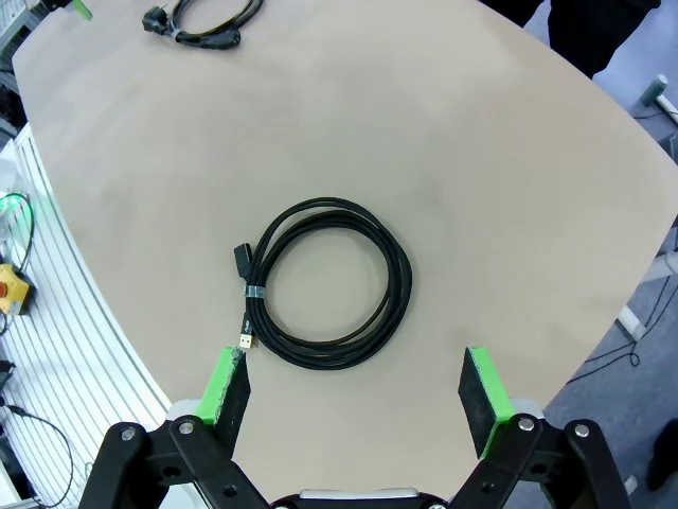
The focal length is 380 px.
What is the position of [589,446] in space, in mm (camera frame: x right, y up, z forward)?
(67, -49, 81)

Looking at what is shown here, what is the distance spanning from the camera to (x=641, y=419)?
96.3 centimetres

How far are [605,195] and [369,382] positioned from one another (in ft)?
1.010

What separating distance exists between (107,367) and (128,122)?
1.271 ft

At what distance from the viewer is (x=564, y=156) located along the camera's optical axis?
1.137 feet

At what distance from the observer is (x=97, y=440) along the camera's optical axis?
521mm

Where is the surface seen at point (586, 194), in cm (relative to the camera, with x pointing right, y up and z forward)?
(25.2, 7.2, 33.6)

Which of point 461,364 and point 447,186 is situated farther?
point 447,186

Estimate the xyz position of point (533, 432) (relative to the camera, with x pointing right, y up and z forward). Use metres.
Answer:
(0.053, -0.046, 0.090)

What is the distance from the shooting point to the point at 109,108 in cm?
45.6

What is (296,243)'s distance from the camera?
0.372 metres

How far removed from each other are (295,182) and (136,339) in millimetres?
246

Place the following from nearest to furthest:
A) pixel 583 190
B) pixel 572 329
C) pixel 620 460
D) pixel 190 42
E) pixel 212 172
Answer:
pixel 572 329 → pixel 583 190 → pixel 212 172 → pixel 190 42 → pixel 620 460

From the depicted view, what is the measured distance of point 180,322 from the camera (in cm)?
37.6

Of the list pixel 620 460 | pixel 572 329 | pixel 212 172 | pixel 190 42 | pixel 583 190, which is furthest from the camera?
pixel 620 460

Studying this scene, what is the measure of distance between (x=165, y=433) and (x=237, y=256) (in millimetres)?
280

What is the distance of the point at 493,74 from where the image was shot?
0.375 metres

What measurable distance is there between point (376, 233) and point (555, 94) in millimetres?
268

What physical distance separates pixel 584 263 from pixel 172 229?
432mm

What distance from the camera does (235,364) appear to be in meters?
0.127

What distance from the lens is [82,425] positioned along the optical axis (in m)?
0.531

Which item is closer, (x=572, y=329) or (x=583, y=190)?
(x=572, y=329)

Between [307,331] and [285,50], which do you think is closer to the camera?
[307,331]
